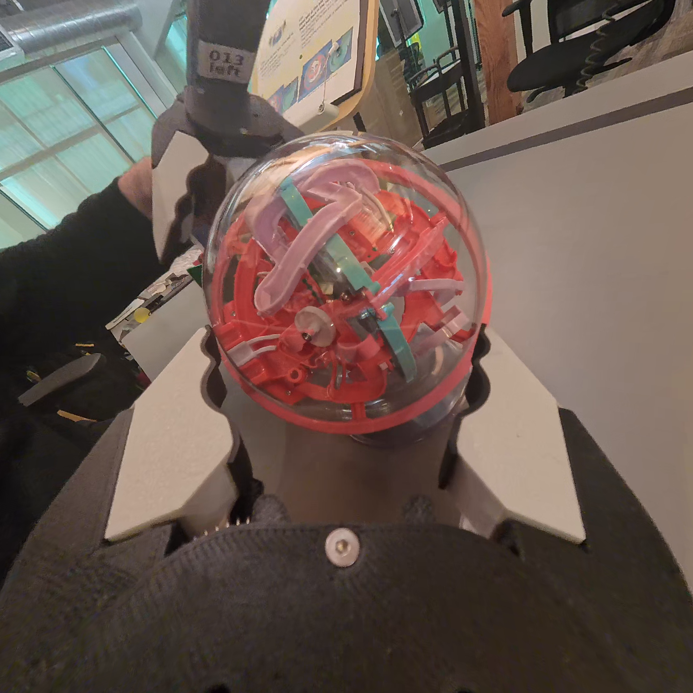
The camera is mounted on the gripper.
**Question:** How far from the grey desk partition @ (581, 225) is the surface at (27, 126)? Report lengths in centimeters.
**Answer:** Roughly 606.2cm in a straight line.

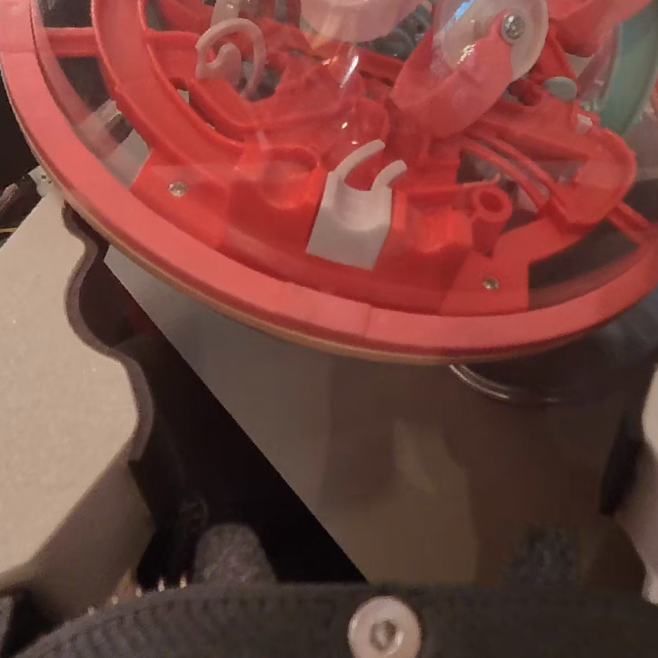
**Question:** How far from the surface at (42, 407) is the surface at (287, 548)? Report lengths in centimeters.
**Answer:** Roughly 16.1cm in a straight line.

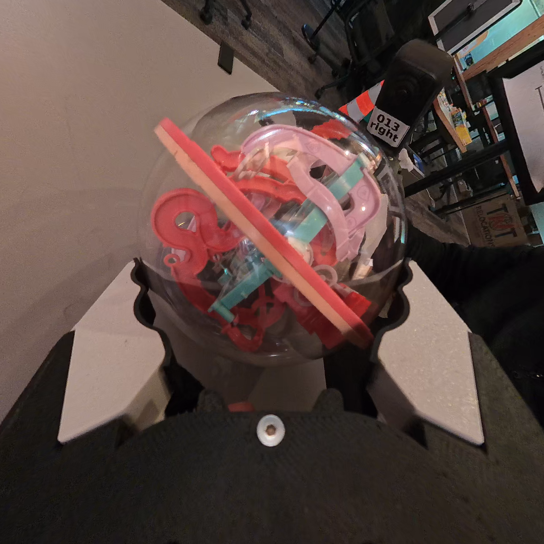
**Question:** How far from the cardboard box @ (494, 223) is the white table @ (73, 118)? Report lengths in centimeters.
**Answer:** Roughly 620.8cm in a straight line.

